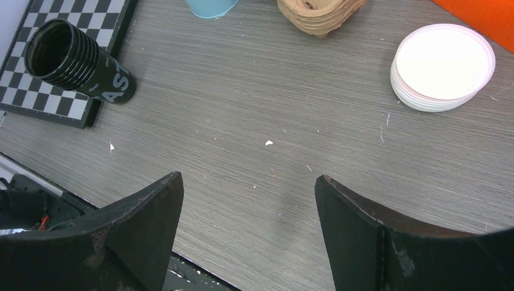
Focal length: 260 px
How big is the gap between the gripper tips and the round white lid?
(a) 4.8 inches (b) 7.2 inches (c) 10.7 inches

c

How big is the gap between the gripper tips and the cup located at 66,60?
(a) 13.4 inches (b) 27.0 inches

a

